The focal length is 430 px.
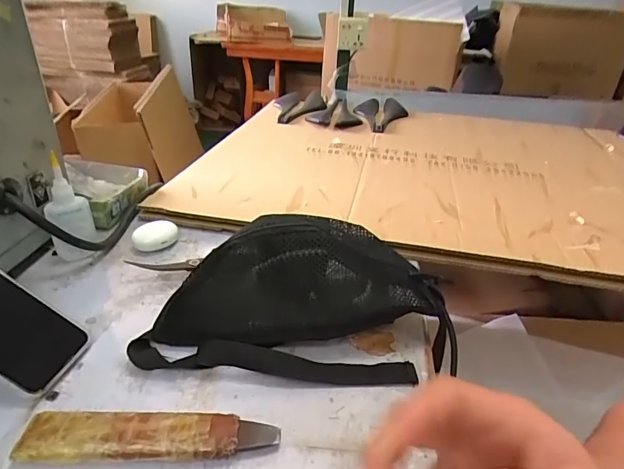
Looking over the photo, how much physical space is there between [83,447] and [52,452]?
0.020m

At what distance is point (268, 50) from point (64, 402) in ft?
8.920

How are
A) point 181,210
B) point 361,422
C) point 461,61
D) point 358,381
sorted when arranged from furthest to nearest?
1. point 461,61
2. point 181,210
3. point 358,381
4. point 361,422

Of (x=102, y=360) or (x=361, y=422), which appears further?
(x=102, y=360)

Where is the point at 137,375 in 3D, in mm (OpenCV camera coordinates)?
(-156, 127, 390)

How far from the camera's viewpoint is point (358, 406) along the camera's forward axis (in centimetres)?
37.4

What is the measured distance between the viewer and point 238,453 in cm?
32.7

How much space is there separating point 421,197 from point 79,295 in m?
0.494

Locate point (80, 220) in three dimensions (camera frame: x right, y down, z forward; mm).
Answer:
(-275, -17, 517)

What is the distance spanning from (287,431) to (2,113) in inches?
17.04

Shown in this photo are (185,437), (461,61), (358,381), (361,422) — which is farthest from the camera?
(461,61)

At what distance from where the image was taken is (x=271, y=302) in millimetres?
420

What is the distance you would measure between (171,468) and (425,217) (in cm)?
44.8

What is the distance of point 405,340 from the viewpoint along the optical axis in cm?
43.8

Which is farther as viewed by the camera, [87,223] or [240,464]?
[87,223]

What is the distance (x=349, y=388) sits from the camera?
386 millimetres

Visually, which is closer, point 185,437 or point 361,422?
point 185,437

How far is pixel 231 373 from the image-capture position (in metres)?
0.393

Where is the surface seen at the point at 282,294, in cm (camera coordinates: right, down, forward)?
(-2.8, 5.8, 42.0)

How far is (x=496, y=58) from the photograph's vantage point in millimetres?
2272

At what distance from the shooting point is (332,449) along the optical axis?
337 millimetres

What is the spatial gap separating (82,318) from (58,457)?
16.7 centimetres

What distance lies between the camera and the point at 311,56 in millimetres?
2765
